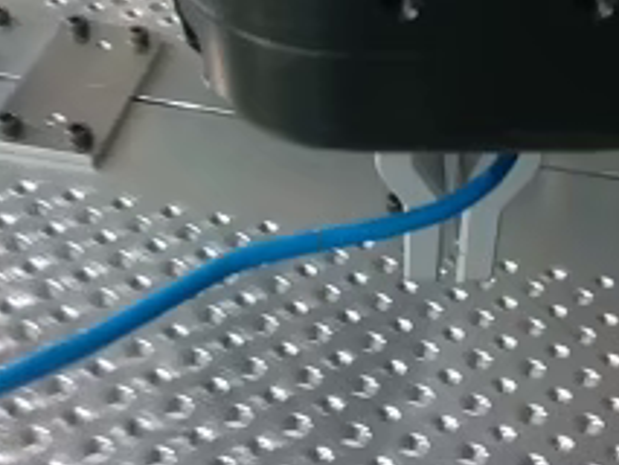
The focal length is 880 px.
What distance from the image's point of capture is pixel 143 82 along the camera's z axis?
42.7cm

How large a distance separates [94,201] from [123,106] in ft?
0.197

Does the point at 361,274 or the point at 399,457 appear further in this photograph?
the point at 361,274

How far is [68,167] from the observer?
1.256 ft

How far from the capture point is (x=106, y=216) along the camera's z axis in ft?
1.188

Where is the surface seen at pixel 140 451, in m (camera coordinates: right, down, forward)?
(-0.053, 0.070, 0.288)

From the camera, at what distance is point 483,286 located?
0.346m

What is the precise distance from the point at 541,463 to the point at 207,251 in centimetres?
15.0

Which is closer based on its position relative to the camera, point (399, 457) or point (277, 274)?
point (399, 457)

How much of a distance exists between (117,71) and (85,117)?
0.126 feet

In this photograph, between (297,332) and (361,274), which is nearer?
(297,332)

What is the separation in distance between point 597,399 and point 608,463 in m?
0.025

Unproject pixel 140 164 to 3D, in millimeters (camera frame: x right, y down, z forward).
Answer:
(-72, -29, 387)

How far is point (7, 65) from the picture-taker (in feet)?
1.413

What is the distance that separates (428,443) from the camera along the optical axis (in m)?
0.295

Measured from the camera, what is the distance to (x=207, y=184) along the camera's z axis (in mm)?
380

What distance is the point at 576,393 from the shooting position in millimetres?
312

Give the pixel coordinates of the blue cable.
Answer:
(123,321)
